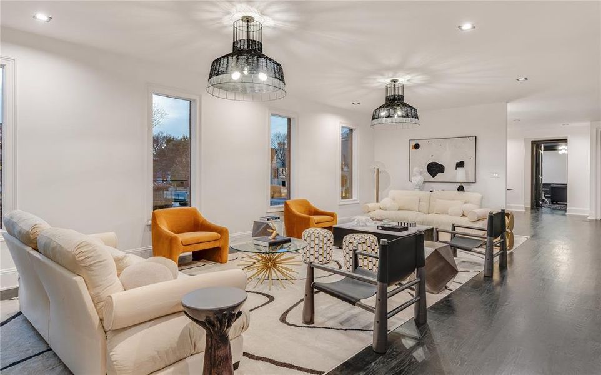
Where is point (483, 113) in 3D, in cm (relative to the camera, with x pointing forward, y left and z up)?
(739, -388, 157)

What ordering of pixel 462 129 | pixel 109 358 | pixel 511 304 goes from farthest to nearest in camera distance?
1. pixel 462 129
2. pixel 511 304
3. pixel 109 358

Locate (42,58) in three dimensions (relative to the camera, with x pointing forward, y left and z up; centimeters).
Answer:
(396, 293, 146)

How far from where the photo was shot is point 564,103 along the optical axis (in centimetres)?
733

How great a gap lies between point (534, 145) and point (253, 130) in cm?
1050

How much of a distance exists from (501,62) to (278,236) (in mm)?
3772

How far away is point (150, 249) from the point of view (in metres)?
4.91

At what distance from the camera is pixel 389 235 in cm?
457

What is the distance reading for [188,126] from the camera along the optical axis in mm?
5461

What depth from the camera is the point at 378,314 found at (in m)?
2.26

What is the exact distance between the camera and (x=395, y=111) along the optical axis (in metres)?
5.16

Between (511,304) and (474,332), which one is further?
(511,304)

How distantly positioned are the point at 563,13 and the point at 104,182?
5351mm

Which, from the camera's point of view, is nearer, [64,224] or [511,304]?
[511,304]

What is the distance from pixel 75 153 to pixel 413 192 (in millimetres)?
6238

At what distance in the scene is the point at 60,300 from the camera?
1.94m

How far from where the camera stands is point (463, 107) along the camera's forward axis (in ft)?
25.2

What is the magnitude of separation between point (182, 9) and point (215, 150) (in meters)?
2.56

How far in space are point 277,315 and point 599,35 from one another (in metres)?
4.48

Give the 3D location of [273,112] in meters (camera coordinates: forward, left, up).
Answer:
(6.60, 0.50, 1.41)

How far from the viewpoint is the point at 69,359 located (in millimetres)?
2002

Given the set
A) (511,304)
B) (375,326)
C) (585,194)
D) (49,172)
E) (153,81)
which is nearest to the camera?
(375,326)

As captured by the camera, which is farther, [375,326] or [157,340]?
[375,326]
